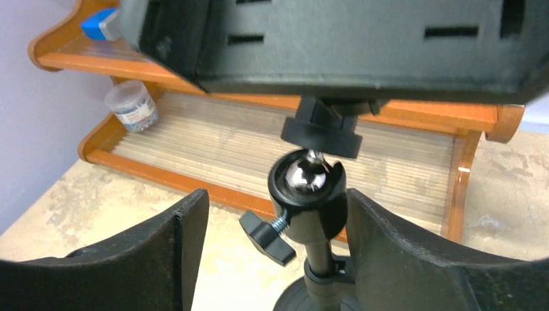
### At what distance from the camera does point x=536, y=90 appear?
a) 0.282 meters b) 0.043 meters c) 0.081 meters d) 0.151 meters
b

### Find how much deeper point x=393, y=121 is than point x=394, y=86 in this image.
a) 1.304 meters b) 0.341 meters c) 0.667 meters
b

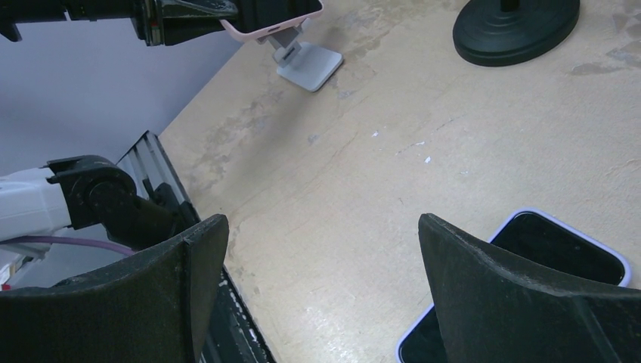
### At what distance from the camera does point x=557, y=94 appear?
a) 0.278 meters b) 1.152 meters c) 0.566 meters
a

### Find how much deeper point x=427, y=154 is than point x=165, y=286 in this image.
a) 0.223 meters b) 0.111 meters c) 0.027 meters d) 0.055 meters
a

